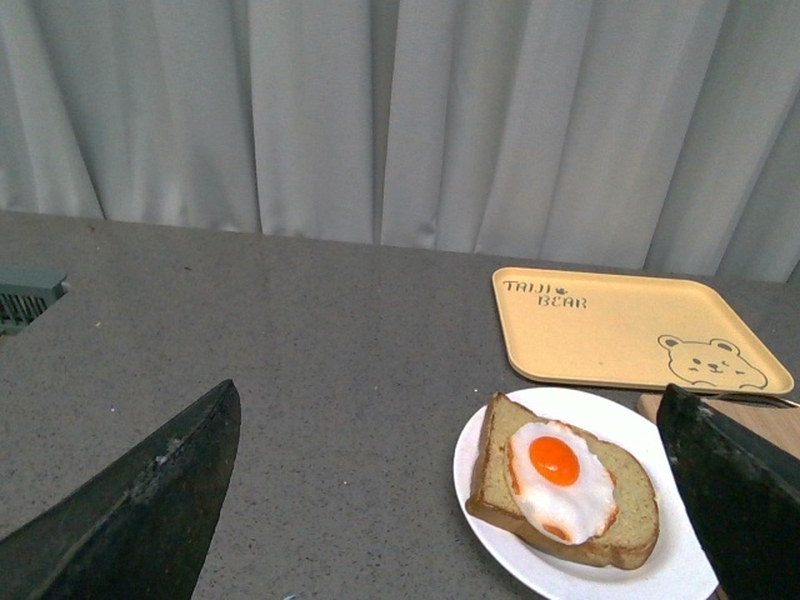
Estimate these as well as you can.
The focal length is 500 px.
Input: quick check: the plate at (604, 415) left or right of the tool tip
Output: right
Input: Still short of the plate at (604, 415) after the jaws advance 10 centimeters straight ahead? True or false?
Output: true
